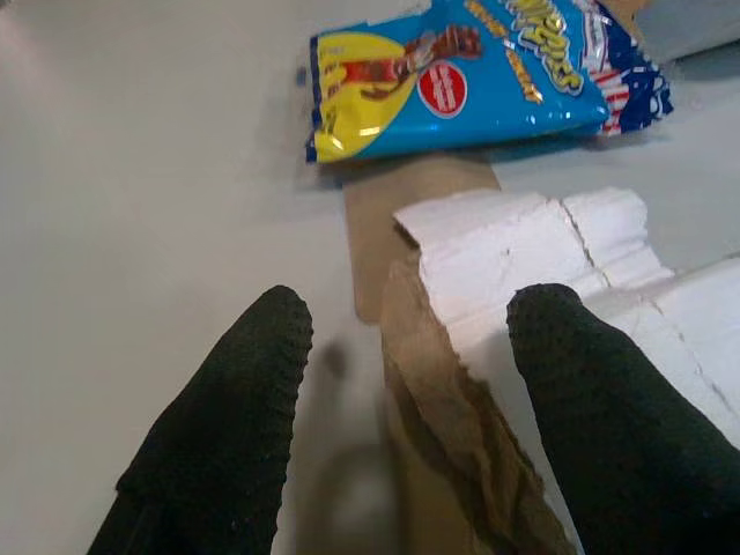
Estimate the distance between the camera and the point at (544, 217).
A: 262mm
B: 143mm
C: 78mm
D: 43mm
B
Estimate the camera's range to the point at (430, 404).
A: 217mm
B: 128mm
B
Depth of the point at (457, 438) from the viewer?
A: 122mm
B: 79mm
A
